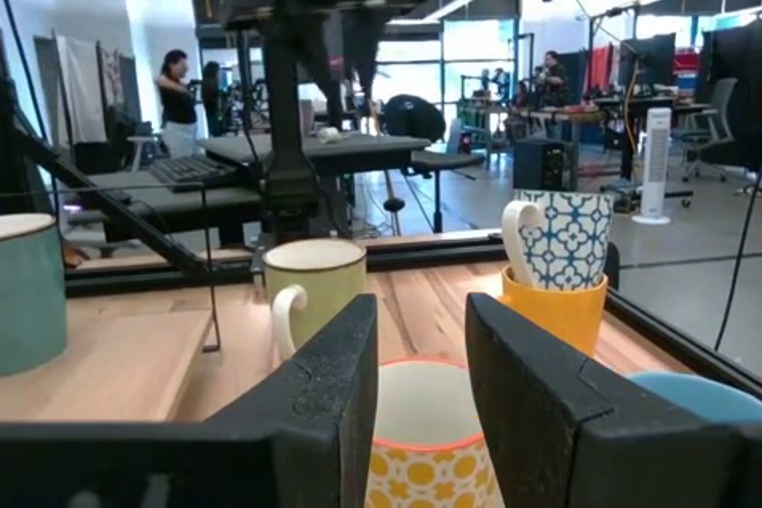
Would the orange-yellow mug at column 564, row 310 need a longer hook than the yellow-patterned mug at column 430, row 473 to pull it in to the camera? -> yes
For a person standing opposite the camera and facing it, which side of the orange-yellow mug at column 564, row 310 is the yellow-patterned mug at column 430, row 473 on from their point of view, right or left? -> right
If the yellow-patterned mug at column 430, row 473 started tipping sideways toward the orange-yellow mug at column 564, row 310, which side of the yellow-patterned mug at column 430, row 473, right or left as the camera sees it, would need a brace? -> right
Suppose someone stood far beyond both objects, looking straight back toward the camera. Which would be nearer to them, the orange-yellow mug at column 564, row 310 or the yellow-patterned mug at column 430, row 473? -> the orange-yellow mug
